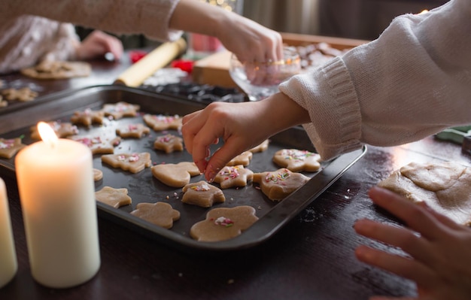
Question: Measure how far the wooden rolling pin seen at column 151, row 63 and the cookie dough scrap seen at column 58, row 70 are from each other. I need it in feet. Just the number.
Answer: 0.7

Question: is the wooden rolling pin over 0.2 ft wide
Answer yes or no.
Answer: no

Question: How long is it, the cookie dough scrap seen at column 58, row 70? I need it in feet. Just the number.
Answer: 0.5

